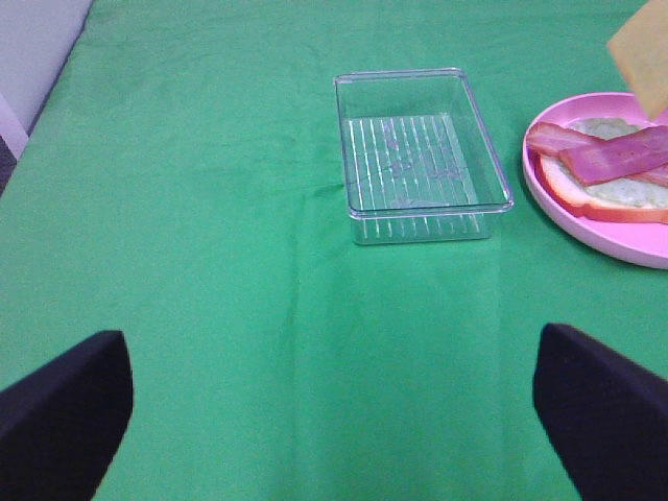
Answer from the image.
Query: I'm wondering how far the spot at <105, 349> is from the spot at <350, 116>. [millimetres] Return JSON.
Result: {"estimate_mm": 479}
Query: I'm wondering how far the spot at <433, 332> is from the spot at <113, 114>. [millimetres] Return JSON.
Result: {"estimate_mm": 414}
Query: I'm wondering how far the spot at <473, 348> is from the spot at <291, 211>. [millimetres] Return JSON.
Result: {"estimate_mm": 198}
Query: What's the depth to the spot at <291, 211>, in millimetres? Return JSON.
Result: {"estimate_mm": 474}
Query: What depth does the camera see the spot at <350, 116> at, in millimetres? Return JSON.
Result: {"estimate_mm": 559}
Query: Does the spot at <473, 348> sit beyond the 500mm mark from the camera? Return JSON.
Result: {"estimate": false}
